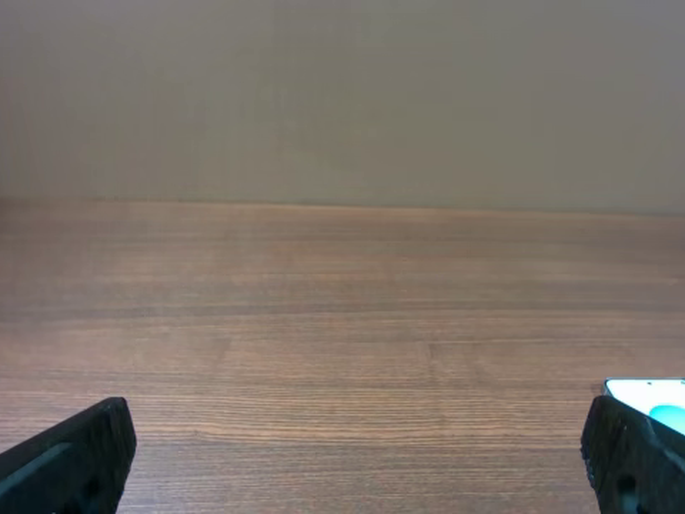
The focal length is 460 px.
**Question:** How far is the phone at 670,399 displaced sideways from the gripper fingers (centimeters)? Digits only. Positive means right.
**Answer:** +22.5

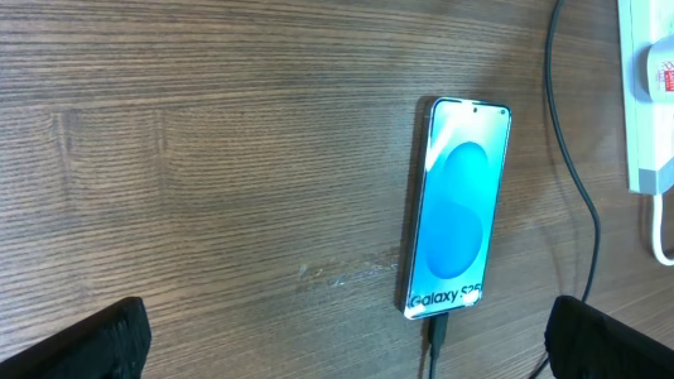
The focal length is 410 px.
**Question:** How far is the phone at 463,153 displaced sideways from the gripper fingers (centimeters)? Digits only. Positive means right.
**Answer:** +7.3

